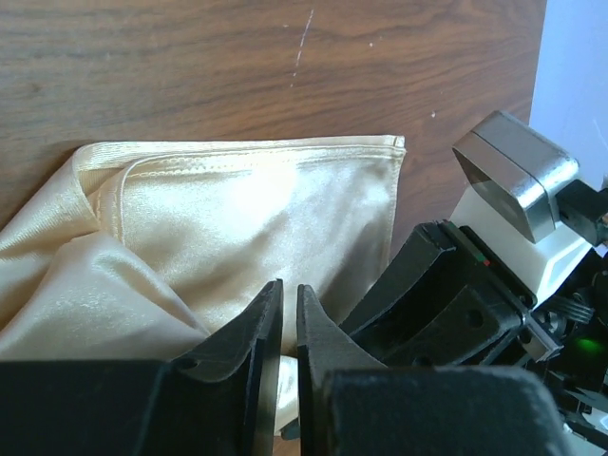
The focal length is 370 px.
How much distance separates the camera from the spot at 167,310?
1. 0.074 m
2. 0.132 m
2
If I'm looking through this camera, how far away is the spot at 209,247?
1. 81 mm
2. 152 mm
2
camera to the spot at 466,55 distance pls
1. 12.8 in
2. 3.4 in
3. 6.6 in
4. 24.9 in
1
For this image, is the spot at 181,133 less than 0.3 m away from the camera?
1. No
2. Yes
2
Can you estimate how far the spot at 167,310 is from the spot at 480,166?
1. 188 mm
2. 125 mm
2
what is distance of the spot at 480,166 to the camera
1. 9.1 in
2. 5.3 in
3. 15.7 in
2
